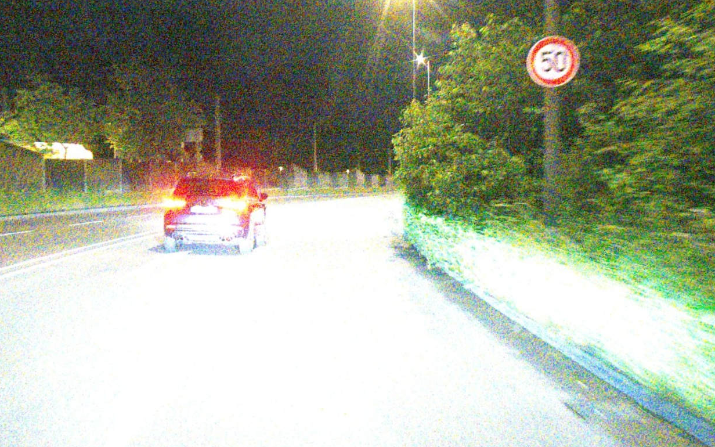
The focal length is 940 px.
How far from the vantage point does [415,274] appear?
15.9m

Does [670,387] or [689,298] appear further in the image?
[670,387]

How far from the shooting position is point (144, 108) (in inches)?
1953

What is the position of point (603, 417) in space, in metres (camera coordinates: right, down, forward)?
(1.65, 1.24, 6.51)

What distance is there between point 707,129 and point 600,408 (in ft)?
14.7

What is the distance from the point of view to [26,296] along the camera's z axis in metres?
11.6

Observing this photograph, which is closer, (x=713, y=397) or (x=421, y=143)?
(x=713, y=397)

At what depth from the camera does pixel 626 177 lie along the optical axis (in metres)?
11.1

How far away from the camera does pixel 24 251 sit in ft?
58.9

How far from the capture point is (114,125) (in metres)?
48.6

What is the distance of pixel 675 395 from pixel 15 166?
3498 centimetres

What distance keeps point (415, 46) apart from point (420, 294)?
3209cm

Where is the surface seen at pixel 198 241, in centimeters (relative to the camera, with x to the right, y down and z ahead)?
(-306, 34, 1794)

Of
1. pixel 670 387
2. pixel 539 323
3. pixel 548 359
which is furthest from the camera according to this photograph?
pixel 539 323

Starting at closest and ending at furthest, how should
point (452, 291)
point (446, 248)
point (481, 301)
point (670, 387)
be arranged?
point (670, 387)
point (481, 301)
point (452, 291)
point (446, 248)

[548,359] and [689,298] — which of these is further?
[548,359]

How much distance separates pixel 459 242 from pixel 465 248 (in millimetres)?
310

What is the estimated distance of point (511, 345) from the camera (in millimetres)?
9258

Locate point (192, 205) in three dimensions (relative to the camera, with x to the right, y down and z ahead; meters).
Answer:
(-3.14, -0.33, 17.75)

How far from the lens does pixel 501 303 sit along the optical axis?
11556 mm

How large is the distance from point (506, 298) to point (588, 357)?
3.40 meters

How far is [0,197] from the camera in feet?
108

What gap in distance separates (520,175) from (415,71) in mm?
29071
